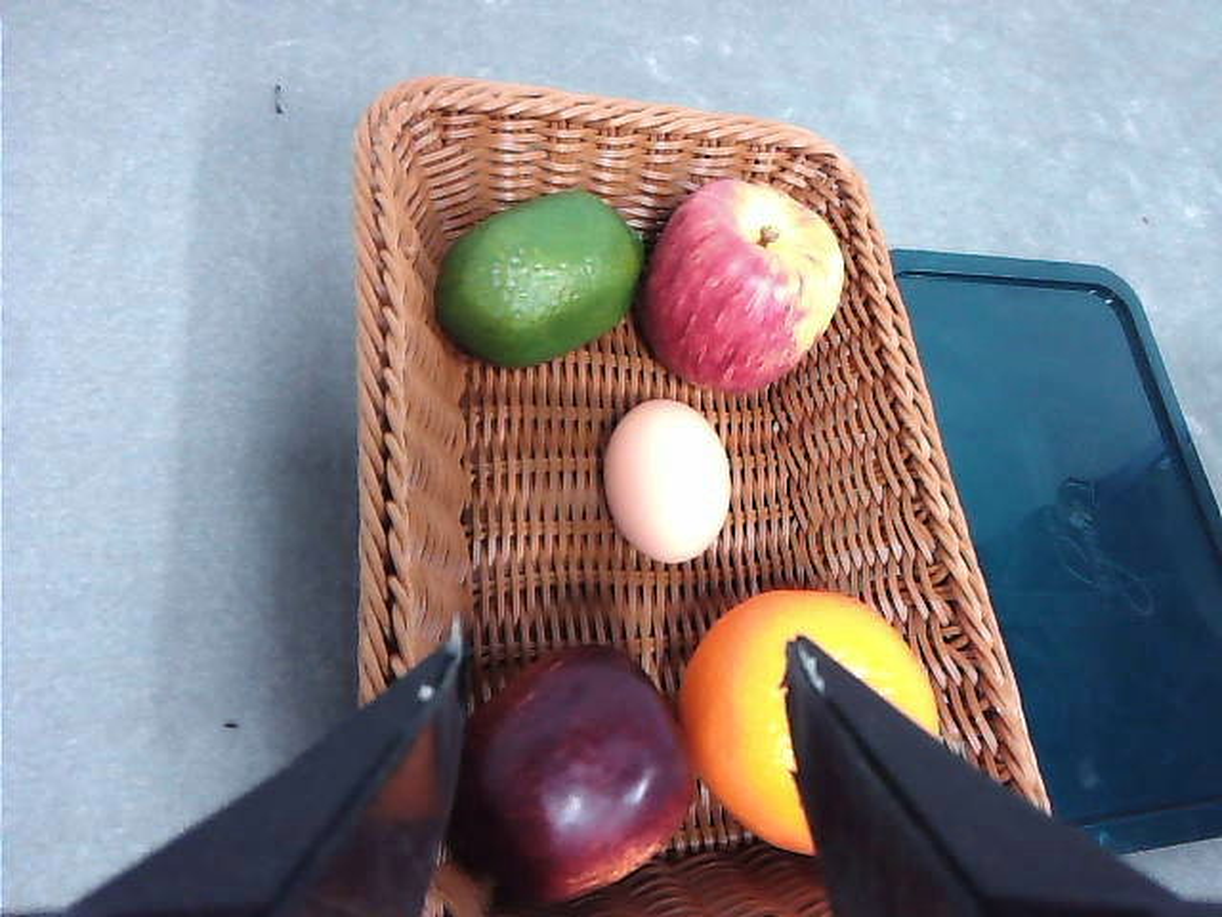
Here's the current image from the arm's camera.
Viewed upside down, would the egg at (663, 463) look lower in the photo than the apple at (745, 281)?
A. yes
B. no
B
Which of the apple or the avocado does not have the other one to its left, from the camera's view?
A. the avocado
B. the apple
A
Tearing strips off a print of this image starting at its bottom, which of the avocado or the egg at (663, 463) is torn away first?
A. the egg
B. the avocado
A
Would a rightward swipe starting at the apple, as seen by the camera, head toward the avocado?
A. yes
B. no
B
